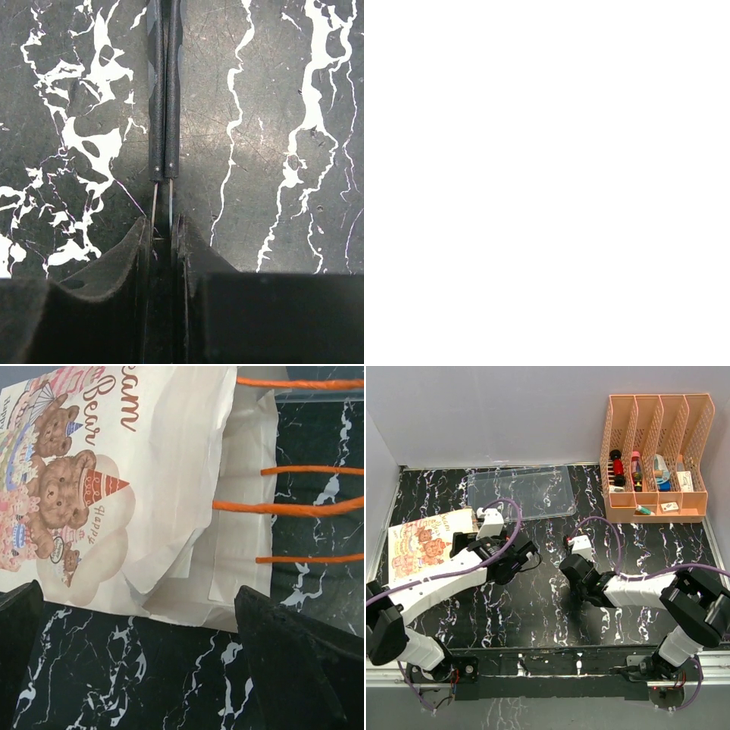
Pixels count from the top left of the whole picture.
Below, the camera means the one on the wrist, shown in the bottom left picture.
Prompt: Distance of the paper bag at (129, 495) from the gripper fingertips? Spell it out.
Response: eight centimetres

